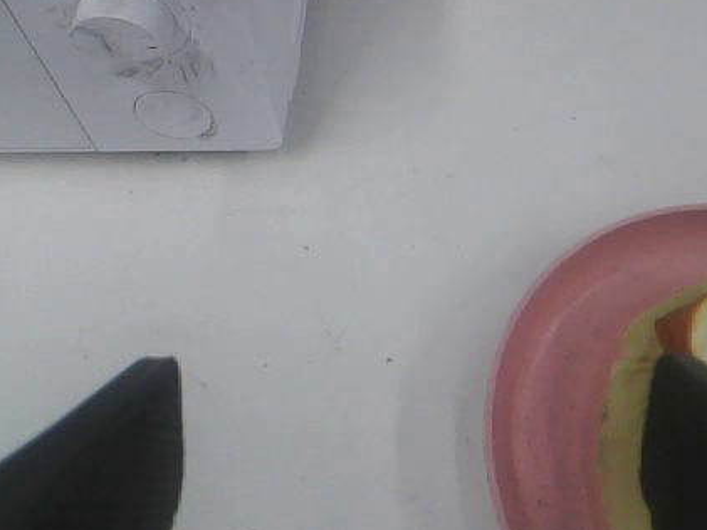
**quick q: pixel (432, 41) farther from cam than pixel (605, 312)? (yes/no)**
yes

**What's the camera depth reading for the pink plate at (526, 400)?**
352 millimeters

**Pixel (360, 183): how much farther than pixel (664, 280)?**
55 millimeters

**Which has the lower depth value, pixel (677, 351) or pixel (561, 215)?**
pixel (677, 351)

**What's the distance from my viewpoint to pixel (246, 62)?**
357 millimeters

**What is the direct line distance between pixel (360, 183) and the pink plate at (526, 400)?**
136 millimeters

